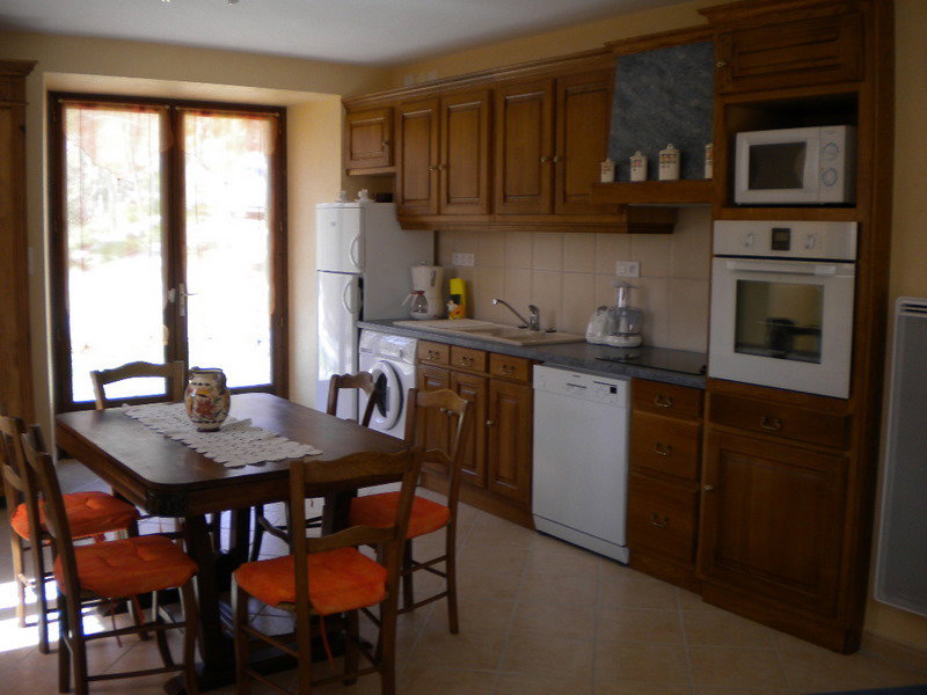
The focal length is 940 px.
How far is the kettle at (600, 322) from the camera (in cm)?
456.5
